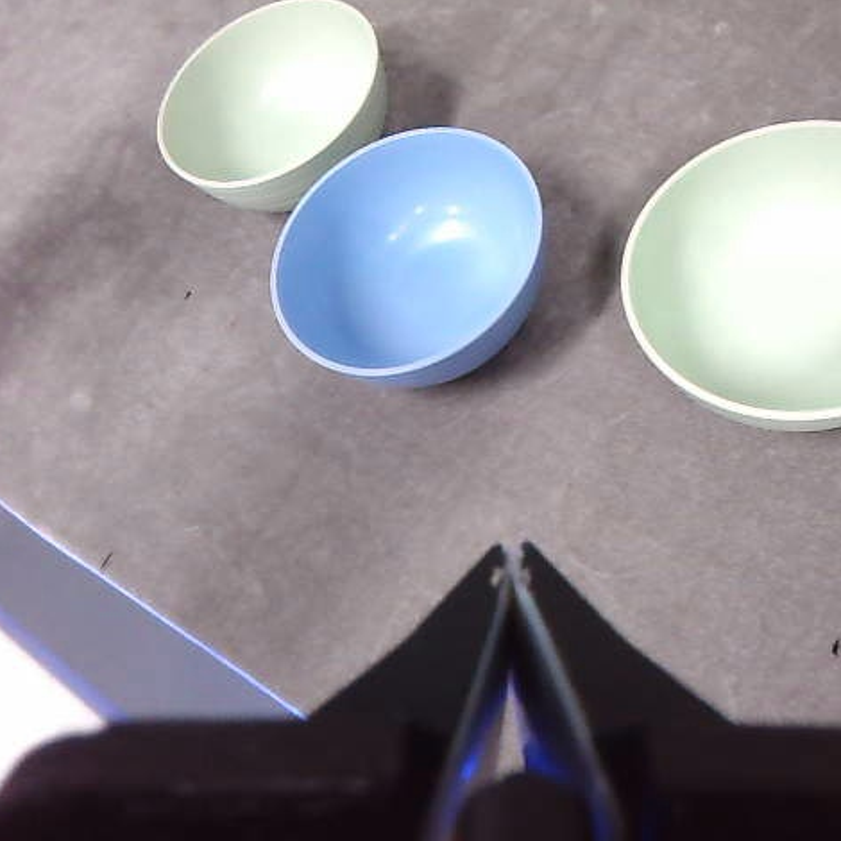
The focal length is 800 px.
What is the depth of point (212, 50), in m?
0.48
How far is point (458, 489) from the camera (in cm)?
38.0
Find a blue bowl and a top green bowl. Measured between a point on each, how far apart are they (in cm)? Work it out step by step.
Blue bowl: pixel (405, 263), depth ≈ 43.5 cm
Top green bowl: pixel (281, 93), depth ≈ 50.3 cm
Offset across the image ≈ 14.5 cm
Depth offset = 50.3 − 43.5 = 6.8 cm
Straight-line distance = √(offset across the image² + depth offset²) = √(14.5² + 6.8²) = 16.0 cm
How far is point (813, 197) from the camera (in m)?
0.36
